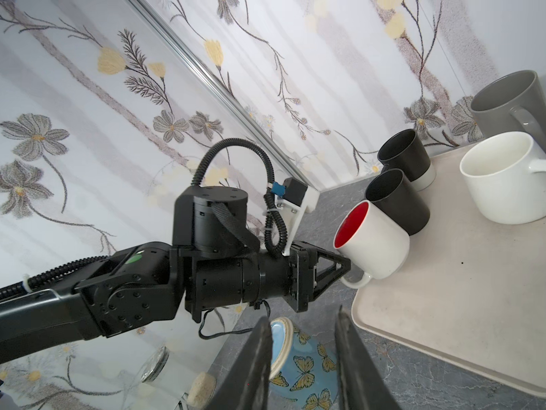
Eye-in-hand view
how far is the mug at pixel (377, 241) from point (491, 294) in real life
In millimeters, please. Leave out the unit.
145

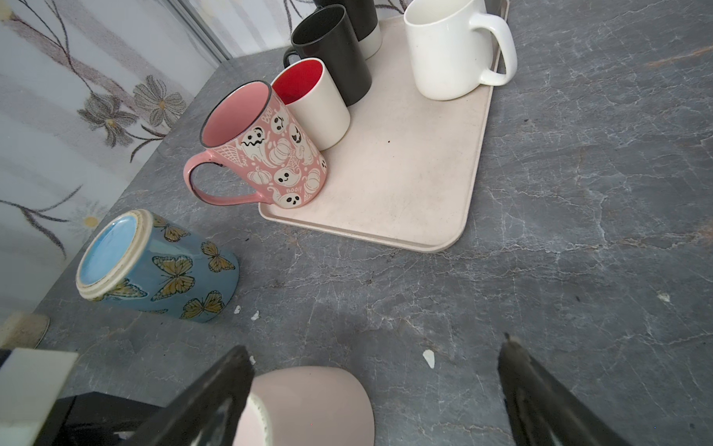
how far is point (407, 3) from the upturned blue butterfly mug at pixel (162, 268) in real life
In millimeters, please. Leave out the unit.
546

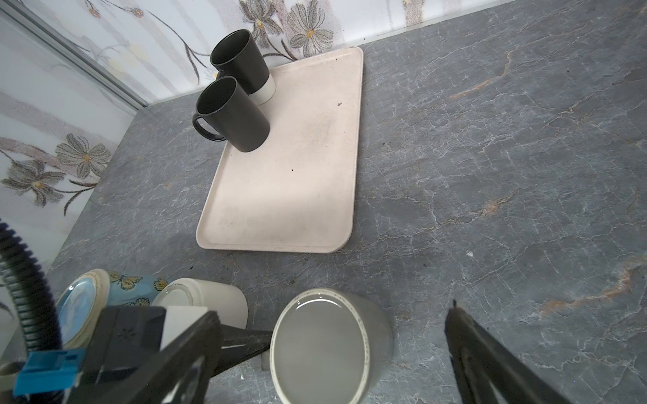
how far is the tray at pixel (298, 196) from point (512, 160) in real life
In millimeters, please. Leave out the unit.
283

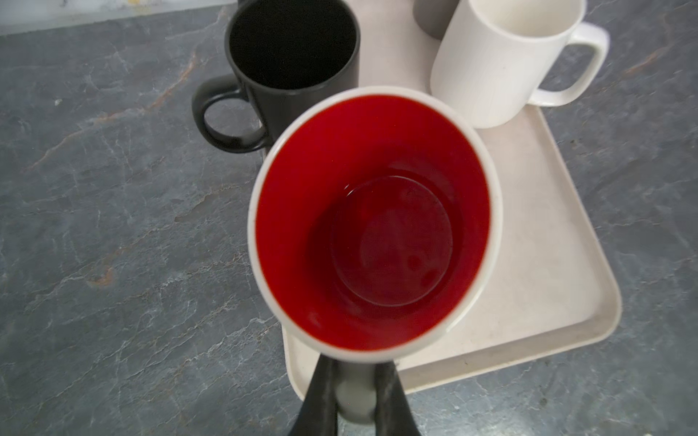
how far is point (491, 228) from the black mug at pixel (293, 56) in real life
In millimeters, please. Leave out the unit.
183

